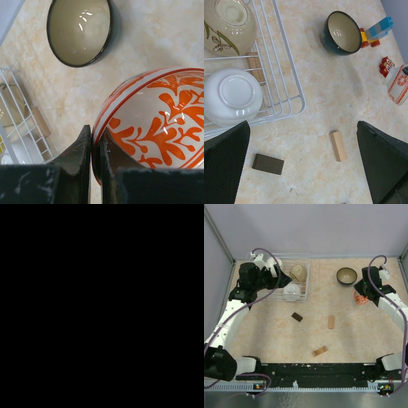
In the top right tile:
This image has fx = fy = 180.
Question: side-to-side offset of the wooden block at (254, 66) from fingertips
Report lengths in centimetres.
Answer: left 10.8 centimetres

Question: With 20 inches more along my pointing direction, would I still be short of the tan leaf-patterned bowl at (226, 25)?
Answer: no

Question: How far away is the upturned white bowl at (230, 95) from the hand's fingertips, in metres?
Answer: 0.194 metres

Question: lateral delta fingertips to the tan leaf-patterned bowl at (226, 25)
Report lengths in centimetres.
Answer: left 13.2 centimetres

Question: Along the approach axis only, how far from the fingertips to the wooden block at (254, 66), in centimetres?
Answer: 23.6 centimetres

